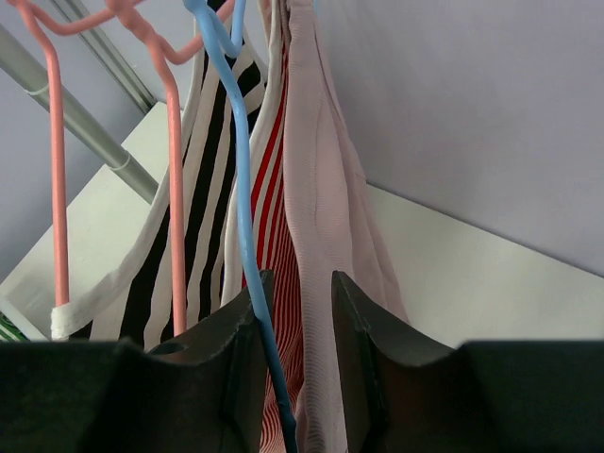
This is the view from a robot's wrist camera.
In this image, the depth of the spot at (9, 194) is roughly 62.4 centimeters.
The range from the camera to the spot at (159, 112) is 73.6 centimeters.
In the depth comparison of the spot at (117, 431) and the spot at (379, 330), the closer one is the spot at (117, 431).
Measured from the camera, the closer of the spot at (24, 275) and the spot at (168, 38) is the spot at (168, 38).
